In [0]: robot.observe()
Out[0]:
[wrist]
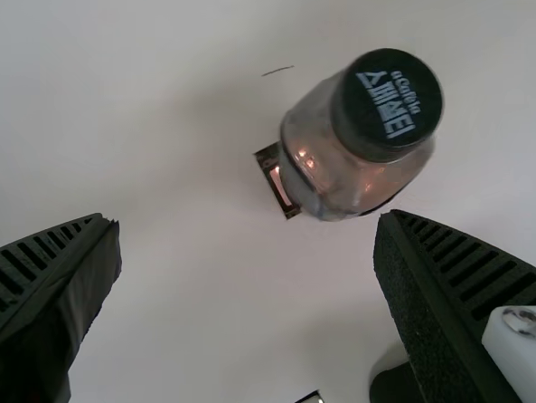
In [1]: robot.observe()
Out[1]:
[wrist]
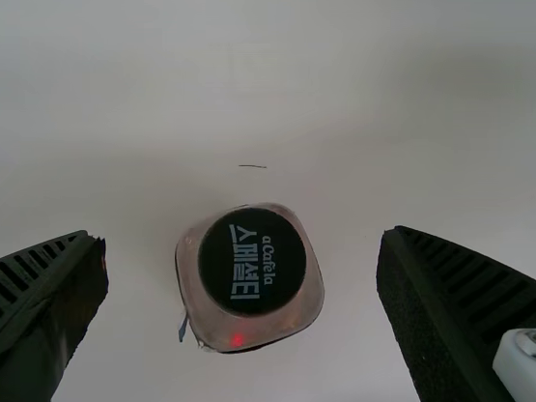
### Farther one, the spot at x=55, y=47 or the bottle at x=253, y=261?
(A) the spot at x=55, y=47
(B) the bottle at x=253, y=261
A

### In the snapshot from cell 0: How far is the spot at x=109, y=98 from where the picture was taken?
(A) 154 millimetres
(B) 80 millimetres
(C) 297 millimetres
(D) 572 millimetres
C

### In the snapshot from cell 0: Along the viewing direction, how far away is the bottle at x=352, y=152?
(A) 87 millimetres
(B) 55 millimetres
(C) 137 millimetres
C

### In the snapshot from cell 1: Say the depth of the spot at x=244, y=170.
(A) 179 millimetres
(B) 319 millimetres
B

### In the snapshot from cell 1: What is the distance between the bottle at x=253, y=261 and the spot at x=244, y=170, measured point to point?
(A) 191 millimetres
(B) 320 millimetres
A

